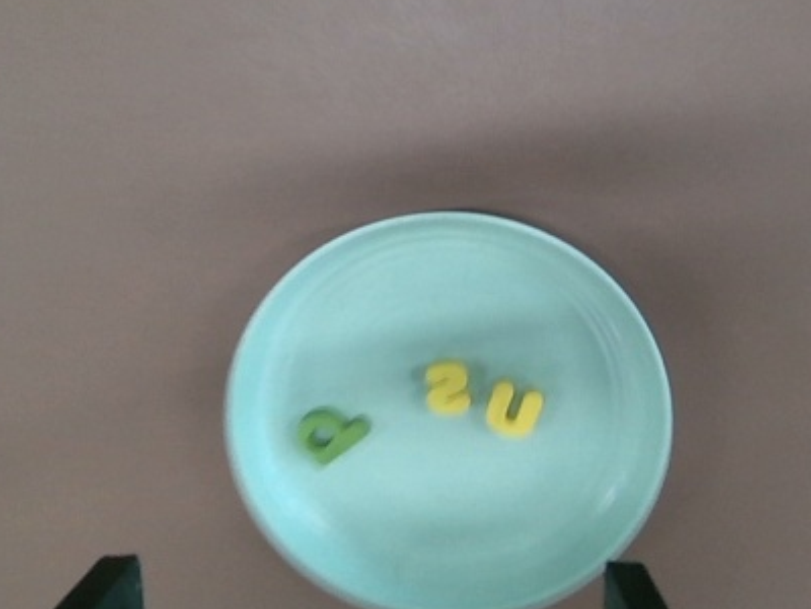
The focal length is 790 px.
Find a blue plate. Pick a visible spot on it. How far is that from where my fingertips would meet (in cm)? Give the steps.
Where the fingertips would meet: pixel (381, 581), depth ≈ 16.4 cm
Blue plate: pixel (457, 514), depth ≈ 38.4 cm
Forward = object depth − fingertip depth = 38.4 − 16.4 = 22.0 cm
Right of the fingertips ≈ 2.3 cm
Down from the fingertips ≈ 4.7 cm
Straight-line distance = √(forward² + right² + down²) = √(22.0² + 2.3² + 4.7²) = 22.6 cm
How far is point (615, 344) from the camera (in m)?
0.349
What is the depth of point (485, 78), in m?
0.335
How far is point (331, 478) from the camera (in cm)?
38.1
